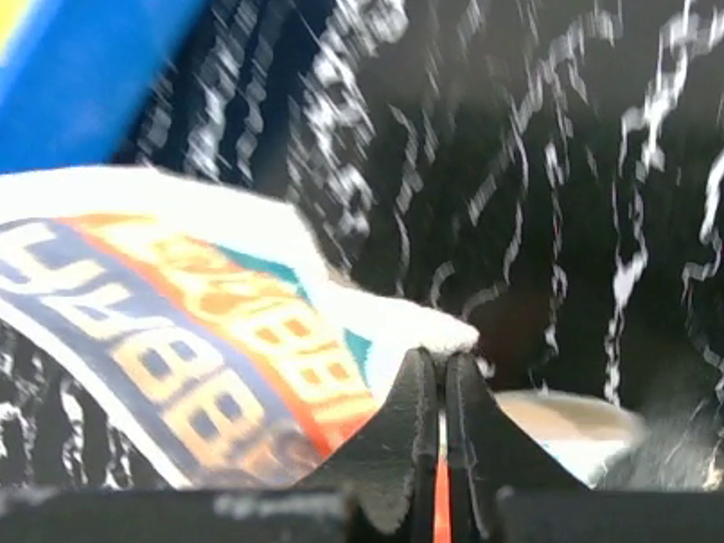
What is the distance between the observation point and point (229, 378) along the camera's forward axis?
0.261 m

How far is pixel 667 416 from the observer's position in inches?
13.95

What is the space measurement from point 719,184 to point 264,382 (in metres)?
0.257

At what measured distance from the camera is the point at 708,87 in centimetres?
36.0

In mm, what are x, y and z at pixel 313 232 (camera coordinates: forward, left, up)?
(482, 32, 26)

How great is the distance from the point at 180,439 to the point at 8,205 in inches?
4.09

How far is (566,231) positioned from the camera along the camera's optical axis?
39.2 cm

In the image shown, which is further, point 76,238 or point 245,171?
point 245,171

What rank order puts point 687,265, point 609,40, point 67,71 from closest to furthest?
point 687,265
point 609,40
point 67,71

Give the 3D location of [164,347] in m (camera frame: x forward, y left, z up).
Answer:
(0.264, 0.070, -0.028)

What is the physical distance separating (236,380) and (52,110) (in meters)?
0.329

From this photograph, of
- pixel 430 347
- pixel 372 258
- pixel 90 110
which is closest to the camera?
pixel 430 347

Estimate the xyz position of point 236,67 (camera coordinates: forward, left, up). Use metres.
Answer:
(0.532, 0.091, 0.150)

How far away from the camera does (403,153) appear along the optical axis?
45.2 centimetres

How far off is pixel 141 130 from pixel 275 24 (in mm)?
141

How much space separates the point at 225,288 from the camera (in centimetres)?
25.6

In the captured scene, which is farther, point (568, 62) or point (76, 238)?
point (568, 62)

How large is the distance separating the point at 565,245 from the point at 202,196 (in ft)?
0.726

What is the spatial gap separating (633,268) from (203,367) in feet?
0.771

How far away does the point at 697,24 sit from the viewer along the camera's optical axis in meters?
0.366

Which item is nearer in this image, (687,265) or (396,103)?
(687,265)

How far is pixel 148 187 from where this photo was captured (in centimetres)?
26.0

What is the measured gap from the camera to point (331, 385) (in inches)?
9.64
